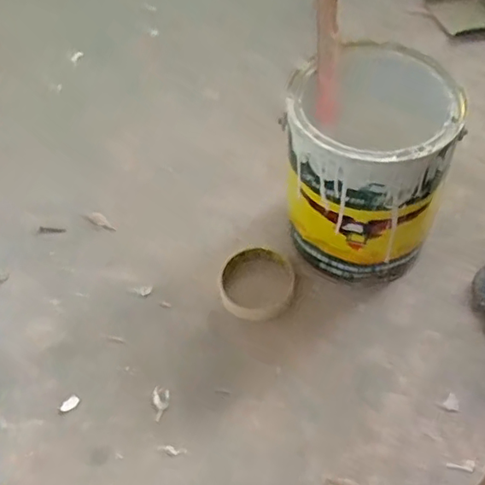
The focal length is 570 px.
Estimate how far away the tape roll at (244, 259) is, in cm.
62.2
